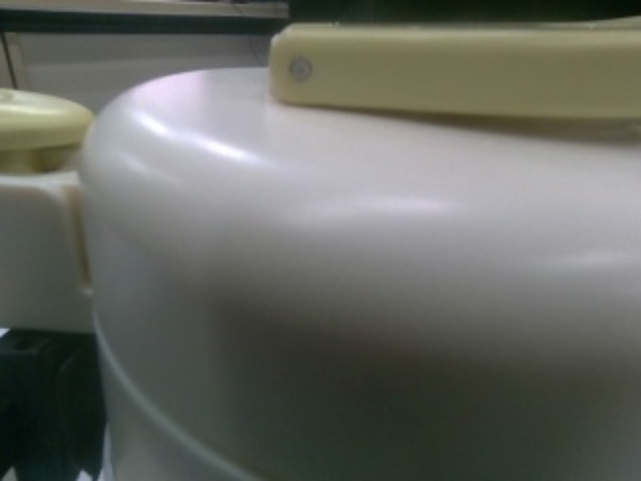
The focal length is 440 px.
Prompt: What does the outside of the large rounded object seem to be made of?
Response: It seems to be made of smooth, slightly shiny plastic.

Prompt: Is the flat yellowish lever at <501, 65> at a shallower depth than the spot at pixel <119, 37>?
Response: yes

Prompt: From where this photo was taken, how far away is the spot at pixel <103, 43>? Use a full sentence.
Response: From where the picture was taken, the spot at pixel <103, 43> is about 1.192 metres away.

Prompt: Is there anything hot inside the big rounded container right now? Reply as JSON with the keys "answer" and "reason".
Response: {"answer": "can't tell", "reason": "The photo only shows the outside of the container, and it can't show what is inside or how warm it is."}

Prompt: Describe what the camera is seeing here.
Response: This is a slightly blurry close-up of a large, rounded, off-white container that fills most of the view. A flat yellowish piece lies across its top, and a pale part with a yellowish top sticks out on the left. The background has dark and grey areas.

